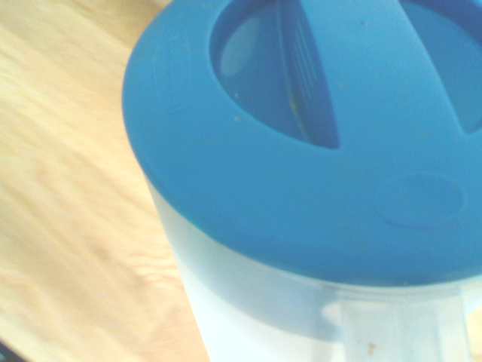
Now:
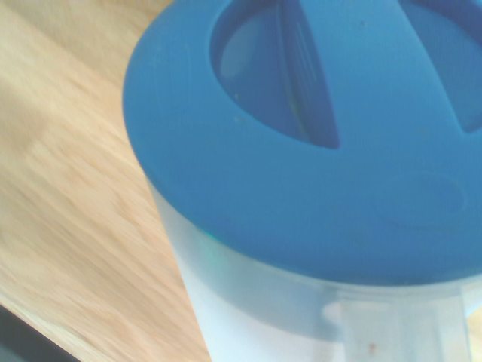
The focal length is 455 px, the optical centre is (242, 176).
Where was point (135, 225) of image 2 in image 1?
[55, 193]
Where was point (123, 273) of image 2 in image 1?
[41, 241]
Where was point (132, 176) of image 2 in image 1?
[54, 144]
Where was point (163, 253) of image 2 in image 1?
[83, 222]
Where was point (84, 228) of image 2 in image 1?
[3, 195]
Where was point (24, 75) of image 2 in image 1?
out of view
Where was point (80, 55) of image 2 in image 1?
[6, 22]
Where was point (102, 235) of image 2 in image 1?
[22, 203]
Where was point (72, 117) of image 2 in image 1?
out of view
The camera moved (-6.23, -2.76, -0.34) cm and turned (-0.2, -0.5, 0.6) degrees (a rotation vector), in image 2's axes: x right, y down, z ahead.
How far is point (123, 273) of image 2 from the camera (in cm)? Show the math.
Same point in image 1: (41, 241)
Lens distortion: small
Without the rotation = (41, 241) rotated by (0.2, 0.5, -0.6) degrees = (47, 241)
Parallax in x = 47 - 123 = -76 px
Pixels from centre = 47 - 242 = -195 px
Depth = (focal length · move right - pixels from centre · move ahead) / parallax = (455 · (-6.23) - (-195) · (-0.34)) / (-76) = (-2834.65 - 66.3) / (-76) = -2900.95 / (-76) = 38.2 cm
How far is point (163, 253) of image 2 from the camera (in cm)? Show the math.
Same point in image 1: (83, 222)
Lens distortion: small
Without the rotation = (83, 222) rotated by (0.2, 0.5, -0.6) degrees = (88, 222)
Parallax in x = 88 - 163 = -75 px
Pixels from centre = 88 - 242 = -154 px
Depth = (focal length · move right - pixels from centre · move ahead) / parallax = (455 · (-6.23) - (-154) · (-0.34)) / (-75) = (-2834.65 - 52.36) / (-75) = -2887.01 / (-75) = 38.5 cm
